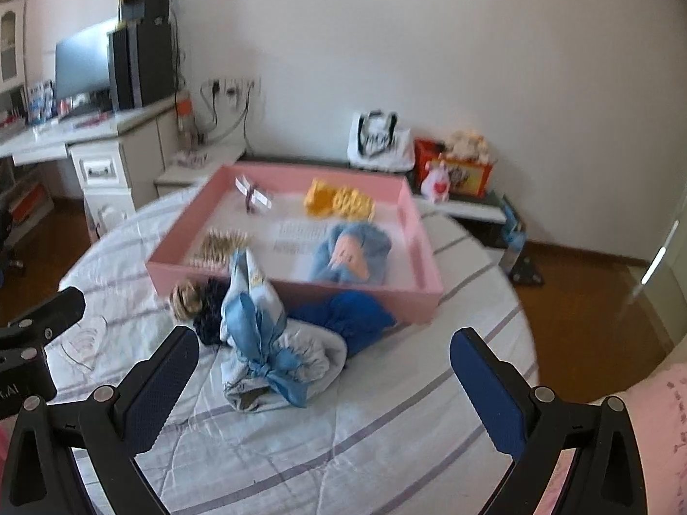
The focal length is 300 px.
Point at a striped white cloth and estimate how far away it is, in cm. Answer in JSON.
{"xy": [389, 463], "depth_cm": 16.5}
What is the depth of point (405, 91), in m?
1.15
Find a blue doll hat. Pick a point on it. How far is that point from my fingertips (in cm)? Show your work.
Where the fingertips would meet: pixel (325, 327), depth ≈ 12.9 cm
Blue doll hat: pixel (354, 252), depth ≈ 27.2 cm
Forward = object depth − fingertip depth = 27.2 − 12.9 = 14.3 cm
Right of the fingertips ≈ 2.7 cm
Down from the fingertips ≈ -2.9 cm
Total distance = √(forward² + right² + down²) = √(14.3² + 2.7² + (-2.9)²) = 14.8 cm
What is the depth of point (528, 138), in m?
1.19
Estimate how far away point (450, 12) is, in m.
0.92
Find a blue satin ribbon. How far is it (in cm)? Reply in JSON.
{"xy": [251, 327], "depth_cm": 17.5}
